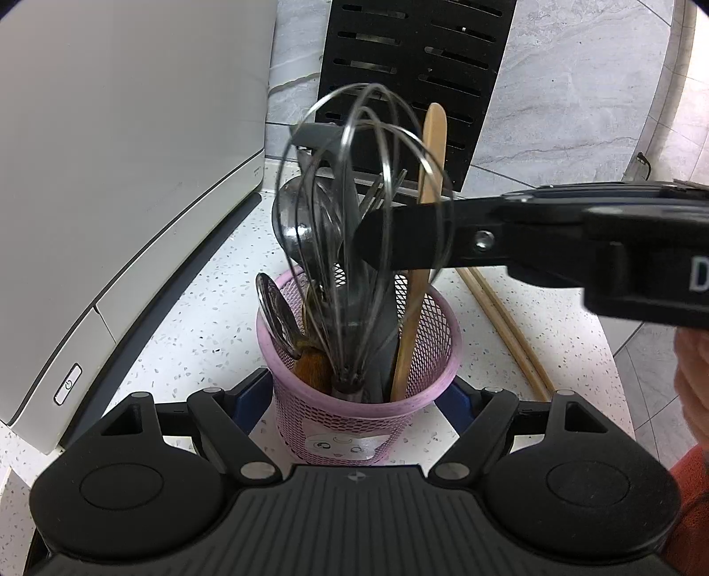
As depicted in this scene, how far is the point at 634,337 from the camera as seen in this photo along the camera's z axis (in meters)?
0.975

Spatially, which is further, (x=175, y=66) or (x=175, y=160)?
(x=175, y=160)

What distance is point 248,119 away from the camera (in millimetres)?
296

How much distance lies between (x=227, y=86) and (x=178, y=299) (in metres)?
0.194

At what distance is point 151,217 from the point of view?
0.661 feet

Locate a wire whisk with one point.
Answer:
(354, 212)

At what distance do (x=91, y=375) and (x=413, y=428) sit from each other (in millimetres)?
224

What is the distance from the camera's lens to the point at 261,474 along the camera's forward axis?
0.198ft

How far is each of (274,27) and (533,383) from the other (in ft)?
1.473

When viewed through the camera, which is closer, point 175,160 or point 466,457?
point 466,457

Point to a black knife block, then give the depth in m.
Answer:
(416, 75), 0.251 m

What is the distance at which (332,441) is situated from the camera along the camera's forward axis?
0.439 ft

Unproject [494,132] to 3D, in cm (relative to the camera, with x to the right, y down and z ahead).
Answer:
(16.1, -18.6, 31.7)

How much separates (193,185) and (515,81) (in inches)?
13.41

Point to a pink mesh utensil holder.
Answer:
(354,417)

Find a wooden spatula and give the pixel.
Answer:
[413,325]

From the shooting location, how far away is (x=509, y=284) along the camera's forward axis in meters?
0.343

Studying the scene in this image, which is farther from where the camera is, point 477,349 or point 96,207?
point 477,349

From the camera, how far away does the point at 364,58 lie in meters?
0.248

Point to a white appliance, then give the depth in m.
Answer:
(111, 177), 0.146 m

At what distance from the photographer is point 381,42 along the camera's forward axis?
23.5 centimetres

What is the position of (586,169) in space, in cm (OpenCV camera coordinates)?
(28.8, -15.7, 31.0)
